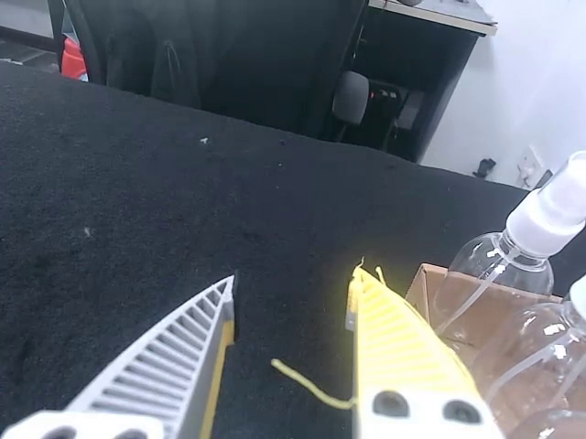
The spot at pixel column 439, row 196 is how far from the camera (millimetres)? 496
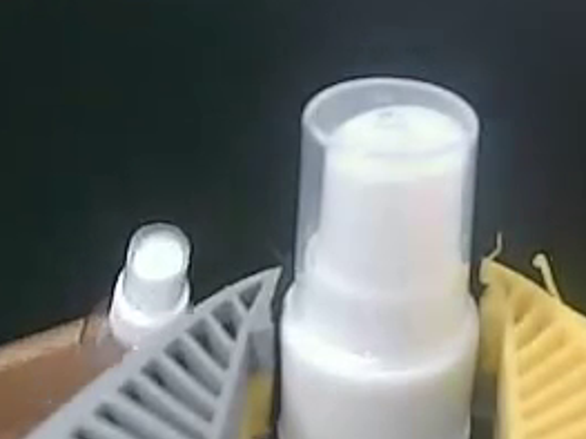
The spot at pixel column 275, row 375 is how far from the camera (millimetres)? 124
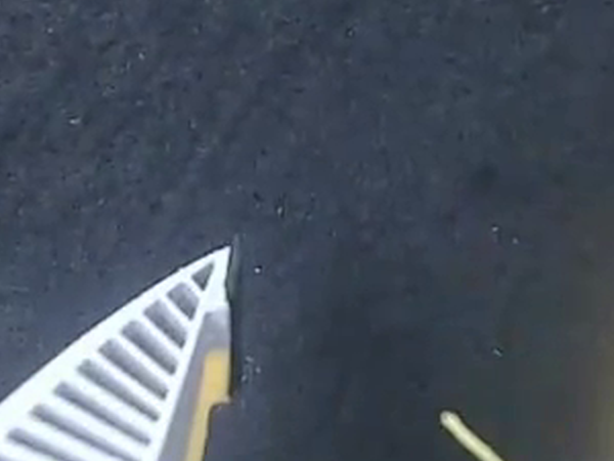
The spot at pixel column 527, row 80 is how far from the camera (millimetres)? 205
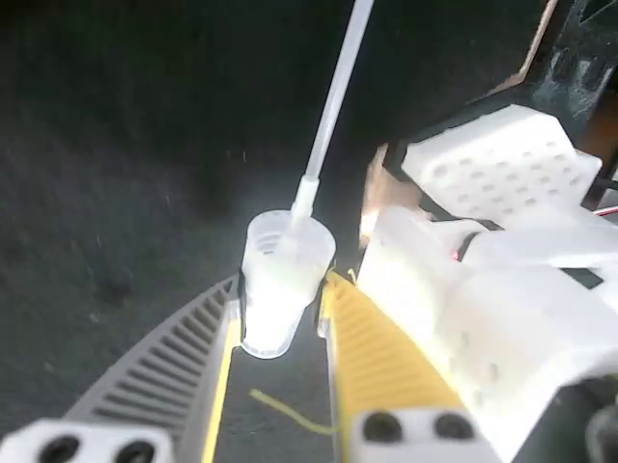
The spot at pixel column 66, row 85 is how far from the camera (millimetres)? 141
